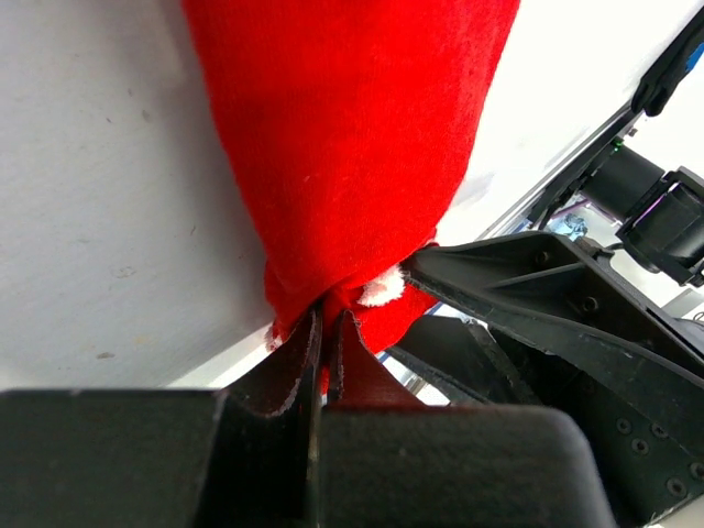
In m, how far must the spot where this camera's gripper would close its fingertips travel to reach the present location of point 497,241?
0.08

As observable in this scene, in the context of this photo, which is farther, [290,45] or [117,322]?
[117,322]

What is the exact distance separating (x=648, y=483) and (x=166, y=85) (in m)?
0.19

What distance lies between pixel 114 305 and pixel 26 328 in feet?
0.05

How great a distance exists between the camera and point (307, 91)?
79 millimetres

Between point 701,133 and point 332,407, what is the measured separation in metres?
0.80

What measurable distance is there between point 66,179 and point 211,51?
0.03 metres

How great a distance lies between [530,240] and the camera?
18.7 centimetres

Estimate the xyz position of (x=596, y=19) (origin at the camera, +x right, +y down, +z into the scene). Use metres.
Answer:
(0.104, -0.105, 0.180)

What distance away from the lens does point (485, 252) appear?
182 millimetres

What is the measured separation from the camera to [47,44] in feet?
0.16

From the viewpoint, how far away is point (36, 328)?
0.08 metres

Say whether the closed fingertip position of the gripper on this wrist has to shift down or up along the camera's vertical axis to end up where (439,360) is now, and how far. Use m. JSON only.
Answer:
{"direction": "down", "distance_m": 0.021}

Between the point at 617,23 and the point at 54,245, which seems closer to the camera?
the point at 54,245

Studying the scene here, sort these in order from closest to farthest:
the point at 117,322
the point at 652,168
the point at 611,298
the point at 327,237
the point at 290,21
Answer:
the point at 290,21 → the point at 117,322 → the point at 327,237 → the point at 611,298 → the point at 652,168

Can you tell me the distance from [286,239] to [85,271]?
0.146 ft

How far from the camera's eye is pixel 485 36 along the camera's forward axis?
0.345ft

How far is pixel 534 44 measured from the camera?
5.93 inches

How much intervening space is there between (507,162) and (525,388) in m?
0.12

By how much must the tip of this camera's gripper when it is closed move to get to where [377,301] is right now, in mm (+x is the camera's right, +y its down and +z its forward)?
(16, -5, 4)

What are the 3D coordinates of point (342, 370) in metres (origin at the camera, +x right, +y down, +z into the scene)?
(-0.002, 0.022, 0.090)

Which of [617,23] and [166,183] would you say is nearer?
[166,183]

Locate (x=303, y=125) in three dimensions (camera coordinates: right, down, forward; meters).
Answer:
(-0.009, -0.028, 0.084)

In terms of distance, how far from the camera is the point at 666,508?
5.80 inches

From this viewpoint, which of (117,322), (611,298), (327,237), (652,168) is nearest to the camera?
(117,322)

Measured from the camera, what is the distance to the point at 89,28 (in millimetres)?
50

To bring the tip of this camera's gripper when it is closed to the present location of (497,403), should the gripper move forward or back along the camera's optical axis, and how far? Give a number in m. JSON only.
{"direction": "forward", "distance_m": 0.022}
